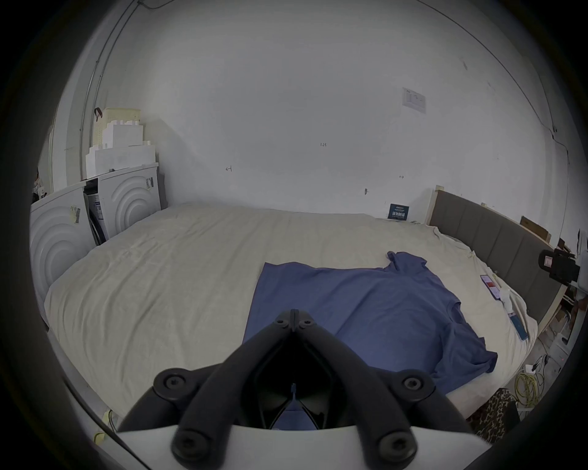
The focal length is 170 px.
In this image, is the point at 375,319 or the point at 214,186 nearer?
the point at 375,319

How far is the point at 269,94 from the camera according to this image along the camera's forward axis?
2.955 feet

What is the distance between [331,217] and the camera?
1.056 m

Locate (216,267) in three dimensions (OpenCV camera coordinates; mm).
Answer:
(-247, 101, 508)

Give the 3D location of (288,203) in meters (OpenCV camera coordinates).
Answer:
(-0.043, -0.228, 1.204)

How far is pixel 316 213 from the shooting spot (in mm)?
1222

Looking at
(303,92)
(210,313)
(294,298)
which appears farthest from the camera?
(303,92)

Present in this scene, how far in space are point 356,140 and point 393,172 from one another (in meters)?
0.361

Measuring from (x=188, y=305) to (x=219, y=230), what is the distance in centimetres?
45.0

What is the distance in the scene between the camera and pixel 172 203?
1.239m

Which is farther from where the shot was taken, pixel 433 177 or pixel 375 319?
pixel 433 177

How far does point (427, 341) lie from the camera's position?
0.933 ft

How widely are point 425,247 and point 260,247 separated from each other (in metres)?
0.819

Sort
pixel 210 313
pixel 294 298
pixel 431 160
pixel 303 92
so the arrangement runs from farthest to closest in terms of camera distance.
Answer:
pixel 431 160 > pixel 303 92 > pixel 294 298 > pixel 210 313

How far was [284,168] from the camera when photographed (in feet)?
3.637

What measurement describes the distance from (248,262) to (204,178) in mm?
954

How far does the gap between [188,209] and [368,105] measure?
4.615ft

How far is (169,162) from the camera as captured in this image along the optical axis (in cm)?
109.9

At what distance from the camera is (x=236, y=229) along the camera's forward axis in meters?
0.785

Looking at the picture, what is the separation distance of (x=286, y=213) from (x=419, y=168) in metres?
1.063

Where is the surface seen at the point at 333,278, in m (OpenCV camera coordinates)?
(0.116, 0.128, 0.500)

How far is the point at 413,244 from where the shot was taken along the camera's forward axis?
77.1 cm

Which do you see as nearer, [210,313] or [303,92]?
[210,313]
